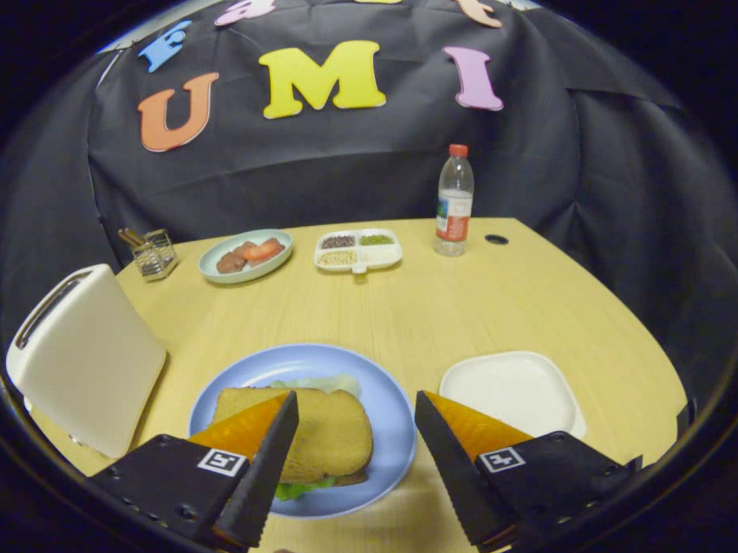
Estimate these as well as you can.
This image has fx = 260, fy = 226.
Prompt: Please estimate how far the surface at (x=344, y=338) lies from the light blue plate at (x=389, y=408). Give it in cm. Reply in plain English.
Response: Measured point to point, the surface at (x=344, y=338) and the light blue plate at (x=389, y=408) are 12.9 centimeters apart.

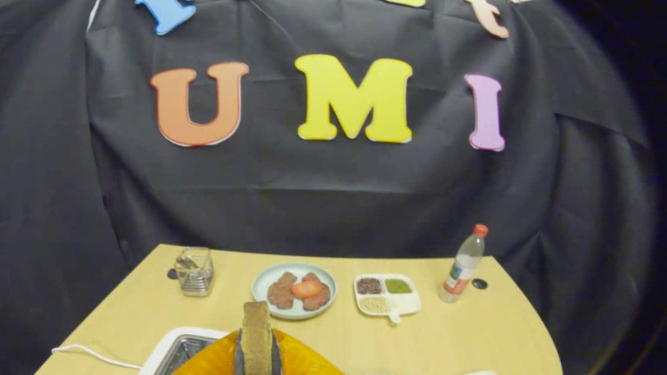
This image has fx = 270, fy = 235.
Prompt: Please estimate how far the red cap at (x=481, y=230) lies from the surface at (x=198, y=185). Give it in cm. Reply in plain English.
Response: Measured point to point, the red cap at (x=481, y=230) and the surface at (x=198, y=185) are 81.8 centimeters apart.

